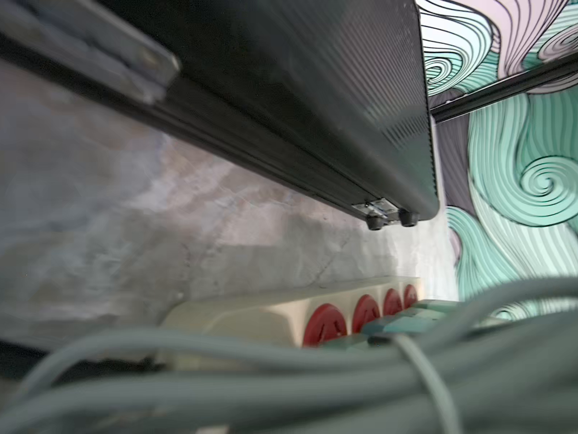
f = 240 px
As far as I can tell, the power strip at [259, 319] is 9.2 cm from the camera.
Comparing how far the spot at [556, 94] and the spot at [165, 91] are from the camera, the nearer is the spot at [165, 91].
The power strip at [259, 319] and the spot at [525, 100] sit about 75.4 cm from each other.
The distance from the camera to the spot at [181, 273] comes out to 10.2 cm.
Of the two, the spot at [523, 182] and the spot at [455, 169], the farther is the spot at [455, 169].
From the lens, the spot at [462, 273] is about 59.8 cm away.
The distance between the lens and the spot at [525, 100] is 52.8 cm.
